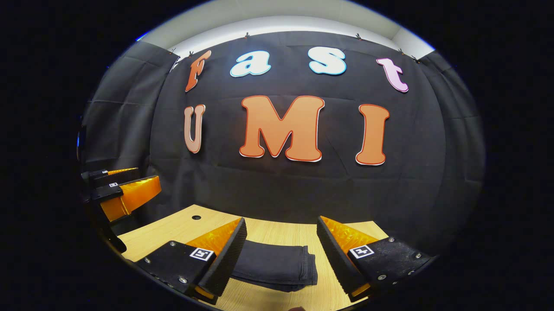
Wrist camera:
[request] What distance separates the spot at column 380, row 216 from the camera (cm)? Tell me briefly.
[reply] Depth: 53.1 cm.
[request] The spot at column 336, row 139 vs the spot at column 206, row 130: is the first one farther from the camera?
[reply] No
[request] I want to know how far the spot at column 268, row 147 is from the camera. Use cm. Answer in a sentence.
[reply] The camera is 55.0 cm from the spot at column 268, row 147.
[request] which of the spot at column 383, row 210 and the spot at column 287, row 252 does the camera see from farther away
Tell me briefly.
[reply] The spot at column 383, row 210, I'd say.
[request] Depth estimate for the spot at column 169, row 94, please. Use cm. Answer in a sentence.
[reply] It's roughly 54.7 cm from the lens.
